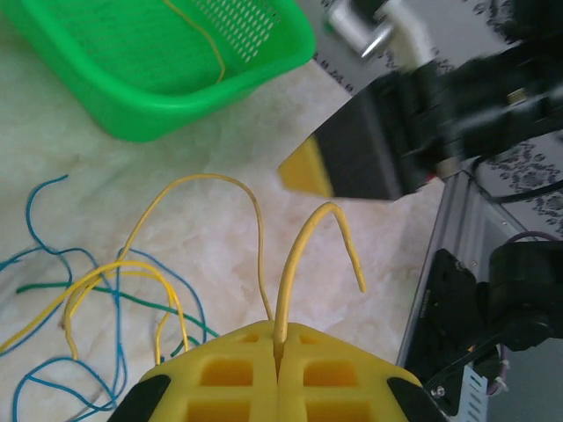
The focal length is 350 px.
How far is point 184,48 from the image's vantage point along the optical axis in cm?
40.1

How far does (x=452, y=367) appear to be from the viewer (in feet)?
1.188

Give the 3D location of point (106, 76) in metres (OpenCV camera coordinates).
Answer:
(-0.110, -0.089, 0.223)

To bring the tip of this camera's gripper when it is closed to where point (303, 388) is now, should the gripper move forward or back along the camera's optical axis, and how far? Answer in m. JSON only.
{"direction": "back", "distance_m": 0.033}

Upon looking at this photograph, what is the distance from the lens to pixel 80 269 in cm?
25.5

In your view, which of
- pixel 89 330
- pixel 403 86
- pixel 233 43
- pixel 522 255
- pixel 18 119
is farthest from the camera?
pixel 233 43

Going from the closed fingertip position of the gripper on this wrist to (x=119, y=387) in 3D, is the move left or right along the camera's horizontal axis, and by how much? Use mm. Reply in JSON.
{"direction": "left", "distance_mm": 108}

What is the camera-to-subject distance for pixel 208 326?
282mm

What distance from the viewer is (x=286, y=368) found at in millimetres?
67

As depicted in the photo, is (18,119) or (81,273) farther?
(18,119)

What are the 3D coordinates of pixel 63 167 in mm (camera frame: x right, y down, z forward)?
(-174, -38, 282)

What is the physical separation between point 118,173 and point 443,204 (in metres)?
0.461

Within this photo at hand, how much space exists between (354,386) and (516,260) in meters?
0.336

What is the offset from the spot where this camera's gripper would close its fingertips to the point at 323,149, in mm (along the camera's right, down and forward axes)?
(24, -68, 86)

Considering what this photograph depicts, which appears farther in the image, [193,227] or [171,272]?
[193,227]

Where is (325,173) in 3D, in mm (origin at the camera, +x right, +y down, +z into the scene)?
(26, -21, 182)

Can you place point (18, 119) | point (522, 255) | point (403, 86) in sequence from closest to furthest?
point (403, 86)
point (18, 119)
point (522, 255)

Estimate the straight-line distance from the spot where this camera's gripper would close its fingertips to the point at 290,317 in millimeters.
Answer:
236

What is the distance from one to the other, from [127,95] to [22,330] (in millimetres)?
168

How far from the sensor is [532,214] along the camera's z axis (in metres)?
0.601

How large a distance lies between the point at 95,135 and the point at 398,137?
26.1cm

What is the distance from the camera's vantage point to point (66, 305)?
0.789 ft

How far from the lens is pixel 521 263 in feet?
1.052

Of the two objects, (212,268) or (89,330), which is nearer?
(89,330)

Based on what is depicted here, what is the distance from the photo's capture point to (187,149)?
34.8cm

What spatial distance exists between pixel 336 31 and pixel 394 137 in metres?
0.085

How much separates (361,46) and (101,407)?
28.4cm
